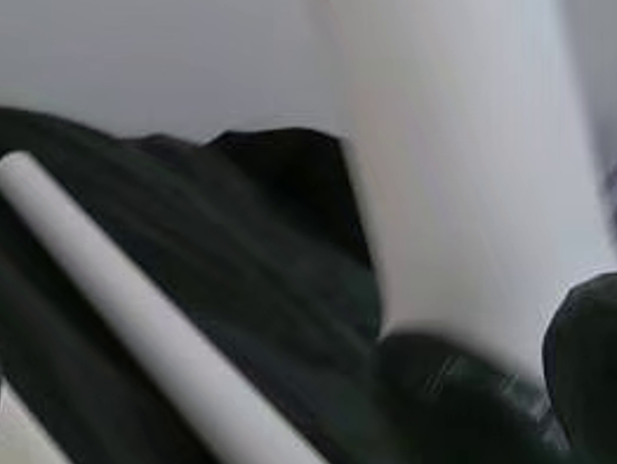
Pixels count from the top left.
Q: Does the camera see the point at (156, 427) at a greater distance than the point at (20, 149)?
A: no
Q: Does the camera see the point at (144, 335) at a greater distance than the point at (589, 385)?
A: yes
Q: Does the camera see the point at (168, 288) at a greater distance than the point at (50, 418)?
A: yes
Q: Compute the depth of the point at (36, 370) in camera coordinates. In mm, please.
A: around 391 mm
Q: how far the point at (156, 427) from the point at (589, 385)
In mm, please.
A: around 338 mm
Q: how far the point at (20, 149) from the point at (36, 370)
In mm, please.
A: around 212 mm
